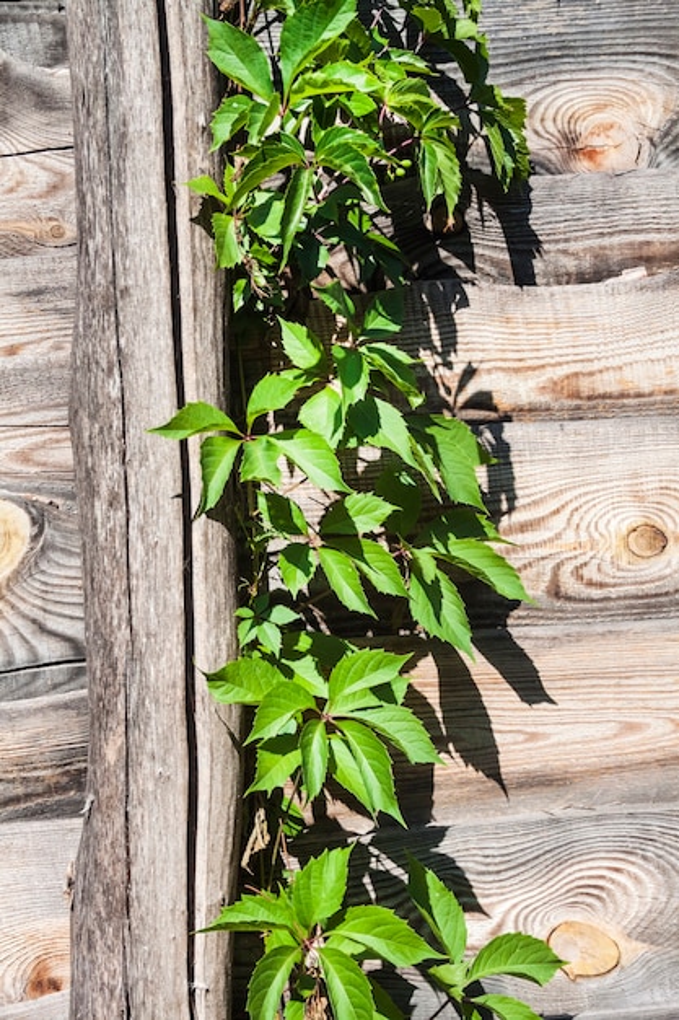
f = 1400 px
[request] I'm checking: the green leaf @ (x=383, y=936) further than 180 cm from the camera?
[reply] No
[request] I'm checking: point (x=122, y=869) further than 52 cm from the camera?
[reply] Yes
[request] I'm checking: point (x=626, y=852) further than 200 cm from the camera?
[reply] No
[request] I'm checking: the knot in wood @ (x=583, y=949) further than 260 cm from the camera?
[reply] No
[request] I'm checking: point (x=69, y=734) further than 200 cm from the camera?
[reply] No
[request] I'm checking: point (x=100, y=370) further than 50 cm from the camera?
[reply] Yes
